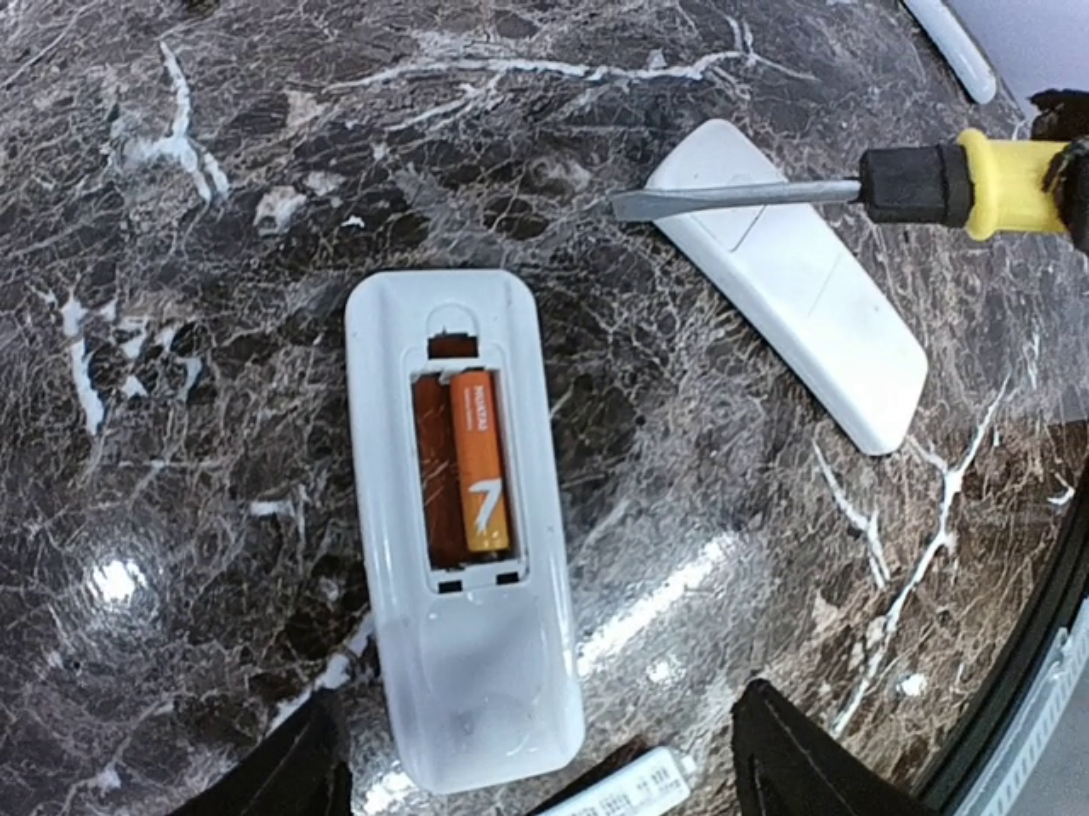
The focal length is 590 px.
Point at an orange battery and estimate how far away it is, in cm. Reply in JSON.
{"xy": [470, 386], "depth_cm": 13.7}
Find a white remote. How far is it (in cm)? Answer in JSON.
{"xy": [780, 264], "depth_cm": 17.8}
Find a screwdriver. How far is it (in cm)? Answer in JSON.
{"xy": [980, 186], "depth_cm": 6.9}
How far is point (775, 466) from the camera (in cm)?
18.6
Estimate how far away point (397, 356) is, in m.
0.133
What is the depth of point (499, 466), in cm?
13.8
